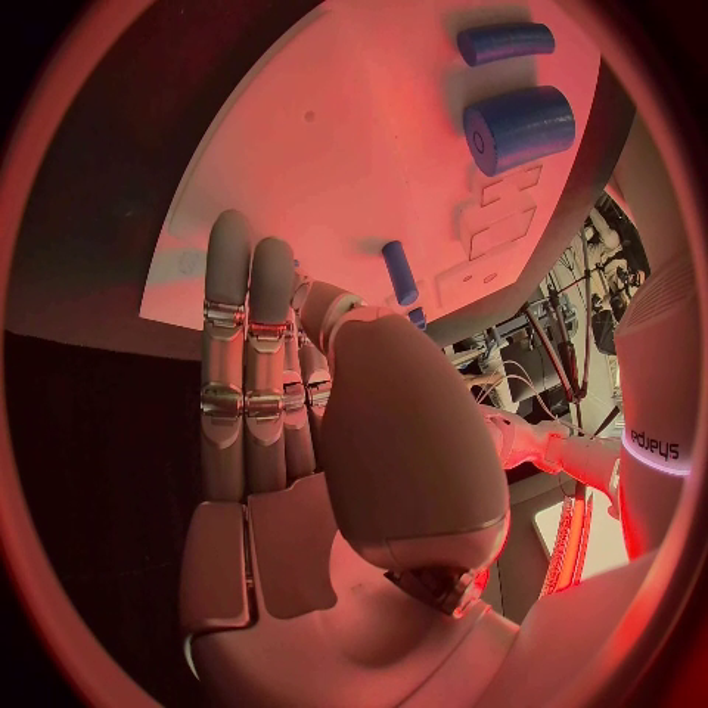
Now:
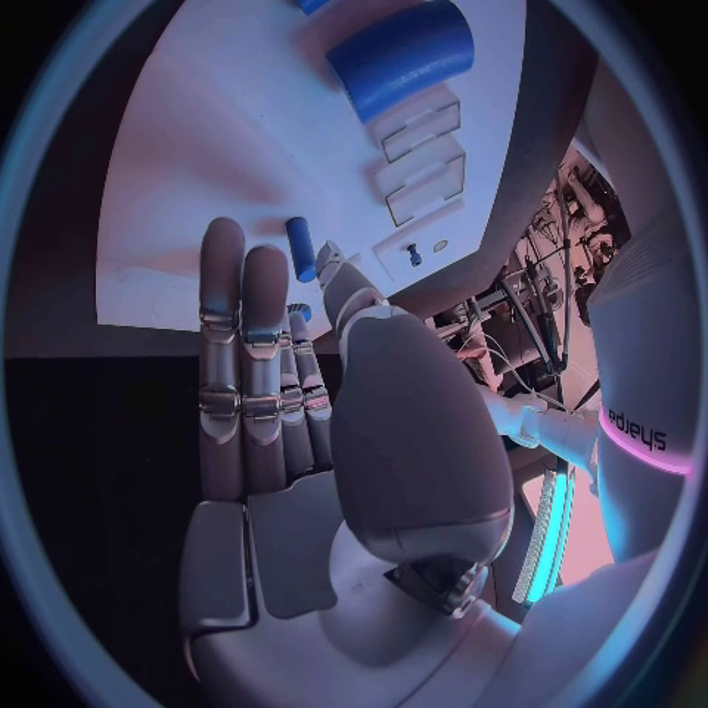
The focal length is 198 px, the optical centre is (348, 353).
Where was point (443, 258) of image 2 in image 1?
[487, 288]
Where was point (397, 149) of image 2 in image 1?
[490, 196]
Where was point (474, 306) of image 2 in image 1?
[493, 332]
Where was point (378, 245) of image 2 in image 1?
[440, 274]
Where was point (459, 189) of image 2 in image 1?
[523, 234]
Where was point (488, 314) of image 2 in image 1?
[506, 341]
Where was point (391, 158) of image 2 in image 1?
[484, 203]
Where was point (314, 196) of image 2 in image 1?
[410, 223]
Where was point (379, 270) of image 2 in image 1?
[433, 296]
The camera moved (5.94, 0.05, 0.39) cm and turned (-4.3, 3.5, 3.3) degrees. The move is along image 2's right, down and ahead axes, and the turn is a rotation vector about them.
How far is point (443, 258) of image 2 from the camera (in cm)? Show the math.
Same point in image 1: (487, 288)
Lens distortion: too large to triangulate
Estimated depth ≈ 28.5 cm
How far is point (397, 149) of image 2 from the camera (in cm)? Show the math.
Same point in image 1: (490, 196)
Lens distortion: too large to triangulate
Estimated depth ≈ 9.8 cm
